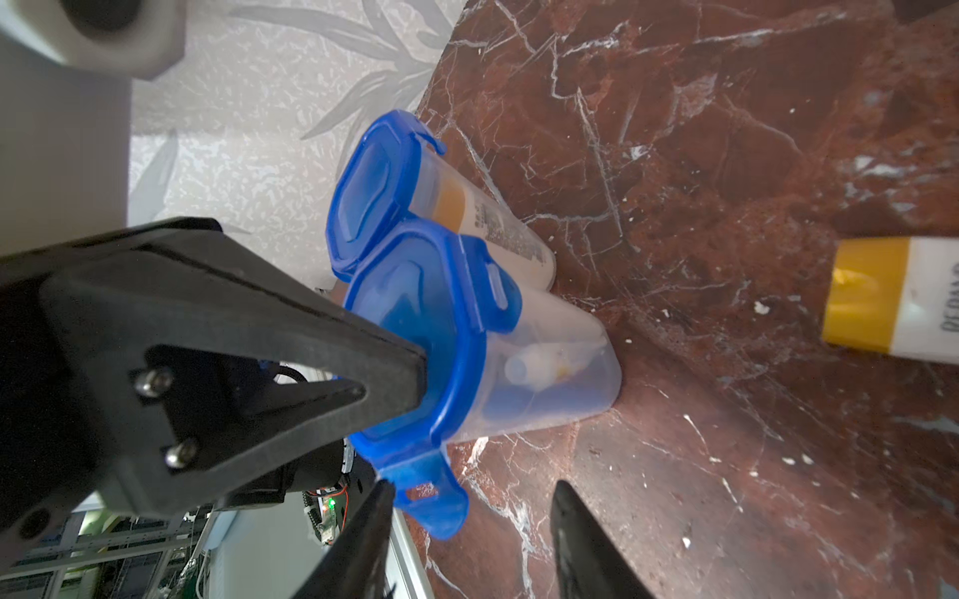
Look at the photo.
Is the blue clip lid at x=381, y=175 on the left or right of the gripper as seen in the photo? left
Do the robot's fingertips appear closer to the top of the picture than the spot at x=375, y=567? yes
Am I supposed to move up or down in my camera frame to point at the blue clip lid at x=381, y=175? up
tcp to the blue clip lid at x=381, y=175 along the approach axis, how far 11.9 centimeters
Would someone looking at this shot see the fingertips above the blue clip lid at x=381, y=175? no
